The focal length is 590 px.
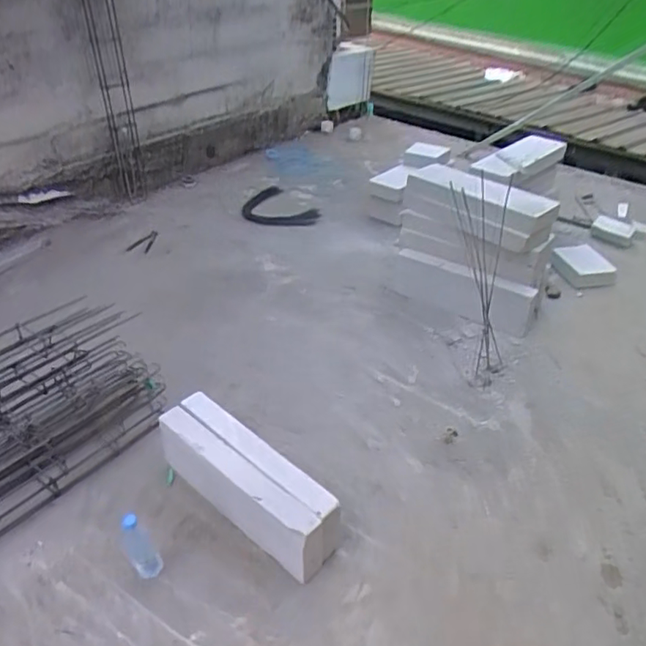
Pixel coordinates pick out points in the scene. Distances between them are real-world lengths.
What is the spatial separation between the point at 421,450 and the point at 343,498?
0.347 metres

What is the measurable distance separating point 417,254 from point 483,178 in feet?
1.543

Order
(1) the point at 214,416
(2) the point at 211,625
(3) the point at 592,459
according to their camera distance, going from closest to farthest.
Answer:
1. (2) the point at 211,625
2. (1) the point at 214,416
3. (3) the point at 592,459

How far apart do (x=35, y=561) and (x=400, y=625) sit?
99.0 cm

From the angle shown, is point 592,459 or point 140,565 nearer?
point 140,565

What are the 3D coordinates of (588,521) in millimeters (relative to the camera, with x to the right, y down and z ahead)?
(793, 592, 1767)

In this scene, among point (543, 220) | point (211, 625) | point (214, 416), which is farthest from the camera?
point (543, 220)

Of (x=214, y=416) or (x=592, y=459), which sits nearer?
(x=214, y=416)

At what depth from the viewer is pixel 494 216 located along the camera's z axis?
7.674 ft

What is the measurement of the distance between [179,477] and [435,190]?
5.928 ft

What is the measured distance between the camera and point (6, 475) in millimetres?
1688

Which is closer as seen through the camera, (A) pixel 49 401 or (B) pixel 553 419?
(A) pixel 49 401

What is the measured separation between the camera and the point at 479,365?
7.871 ft

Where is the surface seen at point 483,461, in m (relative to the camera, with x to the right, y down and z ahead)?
(0.528, 0.453, 1.937)

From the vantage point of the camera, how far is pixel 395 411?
209.8cm

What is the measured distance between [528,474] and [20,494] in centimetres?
156.7

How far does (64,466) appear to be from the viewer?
1.767 metres

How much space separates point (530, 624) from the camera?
1.489 meters

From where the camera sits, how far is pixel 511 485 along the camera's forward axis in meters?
1.871

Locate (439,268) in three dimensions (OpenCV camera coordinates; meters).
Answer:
(0.542, -0.253, 2.733)

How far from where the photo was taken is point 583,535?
171.8cm

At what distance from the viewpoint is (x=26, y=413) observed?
5.746ft

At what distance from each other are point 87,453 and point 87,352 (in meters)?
0.329
